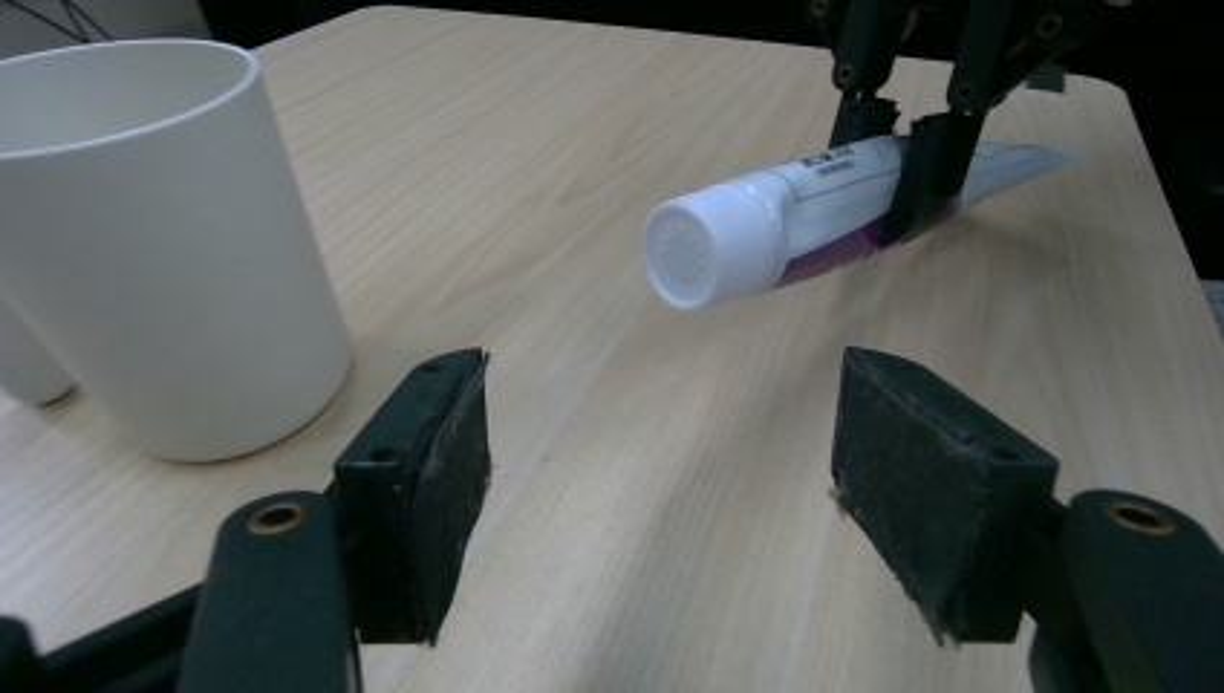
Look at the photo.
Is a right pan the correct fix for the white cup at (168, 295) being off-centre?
no

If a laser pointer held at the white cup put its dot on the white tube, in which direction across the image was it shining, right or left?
right

